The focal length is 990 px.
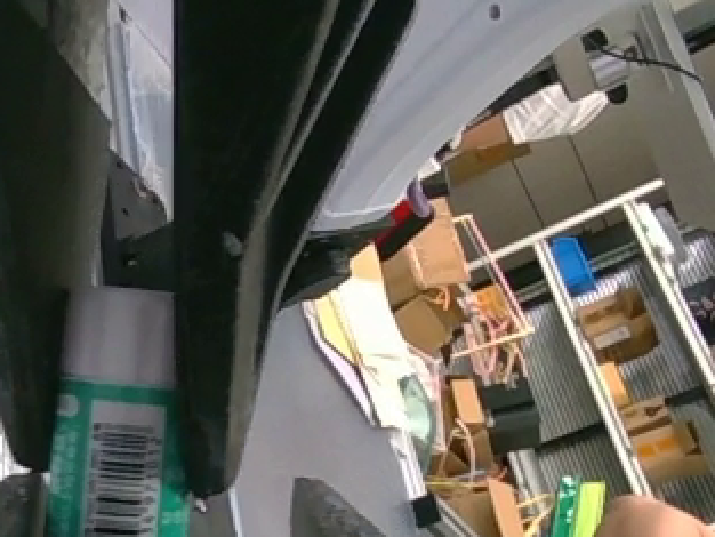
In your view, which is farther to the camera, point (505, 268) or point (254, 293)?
point (505, 268)

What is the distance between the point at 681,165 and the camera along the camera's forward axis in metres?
1.20

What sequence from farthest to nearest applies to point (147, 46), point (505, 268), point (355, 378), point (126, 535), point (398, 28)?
point (505, 268)
point (355, 378)
point (147, 46)
point (398, 28)
point (126, 535)

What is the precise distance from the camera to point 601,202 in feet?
14.94

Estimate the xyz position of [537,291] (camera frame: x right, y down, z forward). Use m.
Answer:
(0.761, 0.112, 4.510)

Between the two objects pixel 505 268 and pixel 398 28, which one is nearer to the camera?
pixel 398 28

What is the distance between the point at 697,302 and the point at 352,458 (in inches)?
143.97

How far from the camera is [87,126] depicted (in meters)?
0.14

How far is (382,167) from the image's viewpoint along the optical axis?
17.95 inches

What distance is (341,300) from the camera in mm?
1001

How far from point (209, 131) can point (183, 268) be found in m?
0.02

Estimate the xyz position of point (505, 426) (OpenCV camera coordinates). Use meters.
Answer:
(0.579, 0.642, 4.076)

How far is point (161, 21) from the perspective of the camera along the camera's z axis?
81.4cm

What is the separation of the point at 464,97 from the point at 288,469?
1.155 ft

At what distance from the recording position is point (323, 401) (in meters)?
0.83

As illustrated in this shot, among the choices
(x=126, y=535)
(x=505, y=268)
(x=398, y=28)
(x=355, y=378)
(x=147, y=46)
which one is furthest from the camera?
(x=505, y=268)

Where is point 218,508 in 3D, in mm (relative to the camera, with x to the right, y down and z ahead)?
(-80, 137, 549)

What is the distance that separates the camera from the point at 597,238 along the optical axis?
458.1 cm

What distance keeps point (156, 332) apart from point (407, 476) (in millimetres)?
887

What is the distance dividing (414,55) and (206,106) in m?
0.32

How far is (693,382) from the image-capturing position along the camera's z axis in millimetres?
4096

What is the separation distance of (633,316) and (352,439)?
367.7 cm
